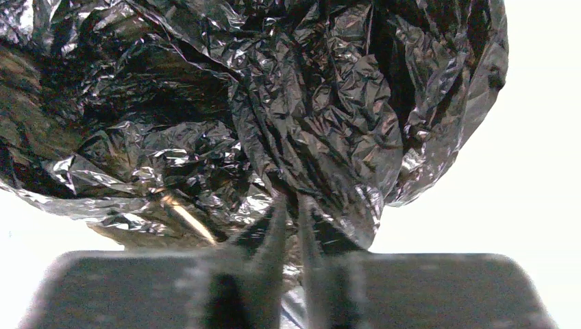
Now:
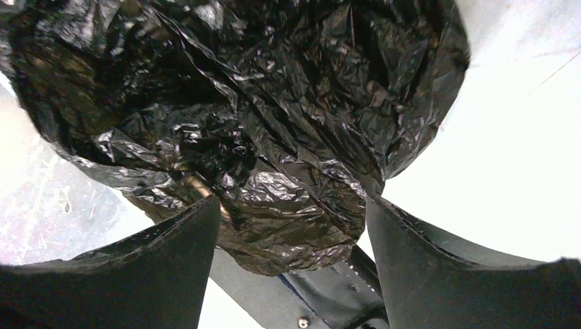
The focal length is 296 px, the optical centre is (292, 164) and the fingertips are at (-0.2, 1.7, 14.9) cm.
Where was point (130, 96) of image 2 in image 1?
[90, 107]
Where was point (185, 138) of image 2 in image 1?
[167, 164]
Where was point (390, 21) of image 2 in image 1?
[421, 30]
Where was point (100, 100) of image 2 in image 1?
[49, 108]
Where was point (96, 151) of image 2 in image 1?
[52, 181]
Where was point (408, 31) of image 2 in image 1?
[442, 43]
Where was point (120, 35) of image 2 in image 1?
[72, 28]
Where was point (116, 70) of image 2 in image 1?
[70, 71]
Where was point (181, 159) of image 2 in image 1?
[162, 186]
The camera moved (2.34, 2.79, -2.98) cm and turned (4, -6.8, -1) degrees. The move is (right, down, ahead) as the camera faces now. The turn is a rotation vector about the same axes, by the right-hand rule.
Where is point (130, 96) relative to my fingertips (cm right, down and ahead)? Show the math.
Match in image 1: (90, 107)
Lens distortion: small
Without the rotation = (90, 107) rotated by (-4, 6.8, 1) degrees = (140, 128)
Parallax in y = 128 - 96 = 32 px
Pixels from centre = 128 - 164 = -36 px
Depth = (focal length · move down - pixels from centre · move ahead) / parallax = (296 · 2.79 - (-36) · (-2.98)) / 32 = (825.84 - 107.28) / 32 = 718.56 / 32 = 22.5 cm
Right of the camera ≈ -12.5 cm
Down from the camera ≈ -5.2 cm
Offset = (right, down, depth) - fingertips = (-12.5, -5.2, 22.5) - (-0.2, 1.7, 14.9) = (-12.3, -6.9, 7.6) cm
Is that point where the fingertips would close? no
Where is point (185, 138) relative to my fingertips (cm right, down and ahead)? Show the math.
Match in image 1: (167, 164)
Lens distortion: small
Without the rotation = (167, 164) rotated by (-4, 6.8, 1) degrees = (206, 182)
Parallax in y = 182 - 138 = 44 px
Pixels from centre = 182 - 164 = 18 px
Depth = (focal length · move down - pixels from centre · move ahead) / parallax = (296 · 2.79 - 18 · (-2.98)) / 44 = (825.84 - (-53.64)) / 44 = 879.48 / 44 = 20.0 cm
Right of the camera = (x - centre x) · depth / focal length = (185 - 292) · 20.0 / 296 = -7.2 cm
Down from the camera = (y - centre y) · depth / focal length = (138 - 164) · 20.0 / 296 = -1.8 cm
Offset = (right, down, depth) - fingertips = (-7.2, -1.8, 20.0) - (-0.2, 1.7, 14.9) = (-7.0, -3.5, 5.1) cm
Is that point where the fingertips would close? no
